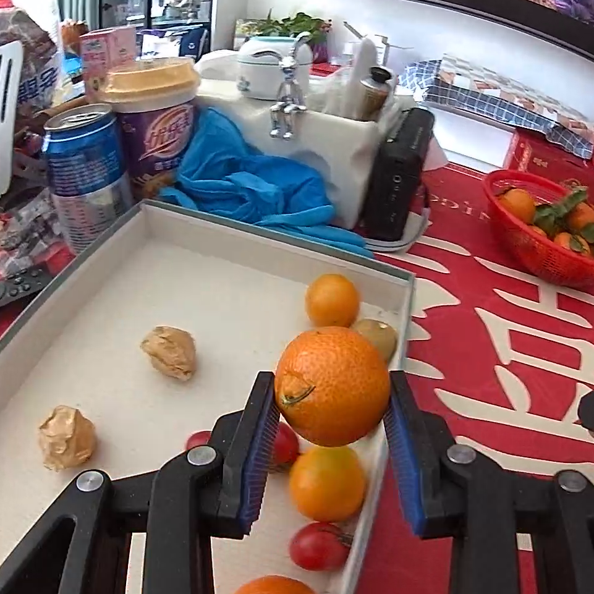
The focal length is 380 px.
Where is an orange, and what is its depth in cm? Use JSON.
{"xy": [333, 380], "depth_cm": 9.6}
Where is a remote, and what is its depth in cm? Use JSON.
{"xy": [24, 288], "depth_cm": 20.9}
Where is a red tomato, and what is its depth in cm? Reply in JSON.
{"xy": [319, 547], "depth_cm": 12.5}
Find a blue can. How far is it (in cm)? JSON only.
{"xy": [83, 149], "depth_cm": 20.1}
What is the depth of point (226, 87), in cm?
29.9
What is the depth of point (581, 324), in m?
0.277
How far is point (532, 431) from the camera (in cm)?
19.9
